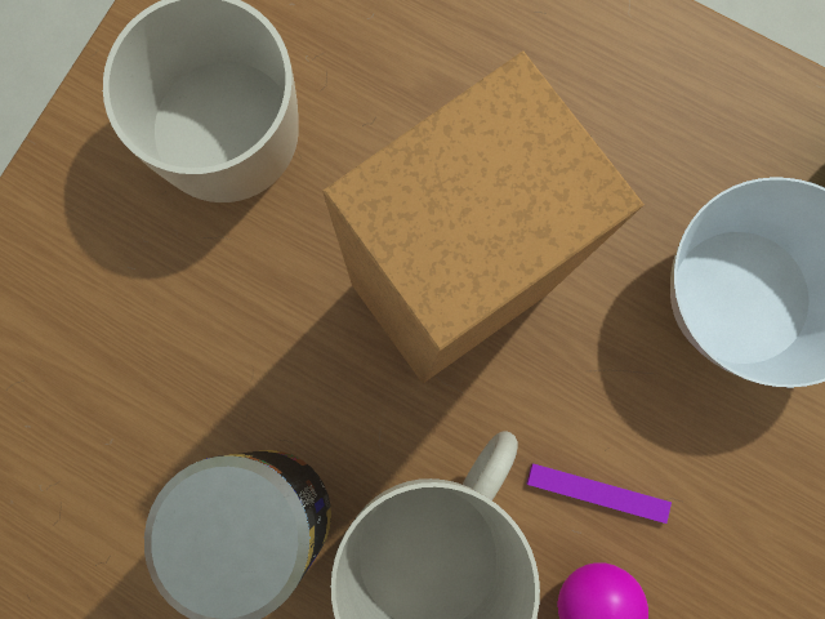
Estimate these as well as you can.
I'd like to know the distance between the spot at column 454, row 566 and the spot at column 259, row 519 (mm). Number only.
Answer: 149
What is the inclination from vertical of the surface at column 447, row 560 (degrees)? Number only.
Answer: 90
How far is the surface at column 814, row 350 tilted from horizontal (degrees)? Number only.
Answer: 73
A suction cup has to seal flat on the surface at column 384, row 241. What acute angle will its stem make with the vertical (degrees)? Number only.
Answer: 0
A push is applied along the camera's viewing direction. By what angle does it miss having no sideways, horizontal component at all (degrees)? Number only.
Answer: 8
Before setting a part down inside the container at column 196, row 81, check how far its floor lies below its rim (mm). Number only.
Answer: 66
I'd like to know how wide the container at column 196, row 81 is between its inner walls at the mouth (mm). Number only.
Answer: 86
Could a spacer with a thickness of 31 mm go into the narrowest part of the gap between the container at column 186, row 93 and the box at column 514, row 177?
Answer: Yes.
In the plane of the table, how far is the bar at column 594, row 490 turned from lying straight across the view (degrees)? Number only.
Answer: 15
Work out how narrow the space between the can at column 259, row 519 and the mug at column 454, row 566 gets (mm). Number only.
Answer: 10
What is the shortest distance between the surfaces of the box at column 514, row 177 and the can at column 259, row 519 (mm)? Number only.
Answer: 73
